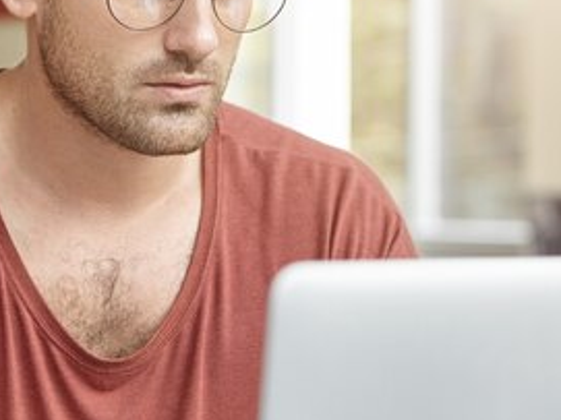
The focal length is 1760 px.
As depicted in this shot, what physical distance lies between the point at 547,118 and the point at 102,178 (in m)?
4.32

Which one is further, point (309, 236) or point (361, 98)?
point (361, 98)

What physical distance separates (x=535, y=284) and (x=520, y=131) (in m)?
5.18

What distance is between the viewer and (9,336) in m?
1.52

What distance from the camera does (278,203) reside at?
1690mm

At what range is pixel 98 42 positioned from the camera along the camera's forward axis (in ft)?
5.09

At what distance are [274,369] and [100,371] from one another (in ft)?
2.21

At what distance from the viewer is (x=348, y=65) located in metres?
6.67

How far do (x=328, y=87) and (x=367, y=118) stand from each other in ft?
0.72

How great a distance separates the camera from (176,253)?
5.36 feet

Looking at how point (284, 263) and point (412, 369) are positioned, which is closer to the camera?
point (412, 369)

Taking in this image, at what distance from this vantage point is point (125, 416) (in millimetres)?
1532

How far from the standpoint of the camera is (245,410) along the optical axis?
5.23 feet

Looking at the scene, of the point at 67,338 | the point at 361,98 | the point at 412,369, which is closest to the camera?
the point at 412,369

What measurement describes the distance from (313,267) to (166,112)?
25.9 inches

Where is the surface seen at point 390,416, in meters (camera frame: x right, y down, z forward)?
(0.06, 0.11, 0.90)

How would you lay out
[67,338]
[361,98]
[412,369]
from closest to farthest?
[412,369]
[67,338]
[361,98]

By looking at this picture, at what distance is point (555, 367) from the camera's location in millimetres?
938

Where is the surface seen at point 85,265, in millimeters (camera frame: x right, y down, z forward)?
(-175, 50, 1584)

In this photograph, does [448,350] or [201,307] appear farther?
[201,307]

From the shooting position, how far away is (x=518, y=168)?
611 cm

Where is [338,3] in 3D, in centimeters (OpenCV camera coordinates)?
(22, -78, 664)

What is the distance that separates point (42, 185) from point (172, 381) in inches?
8.7
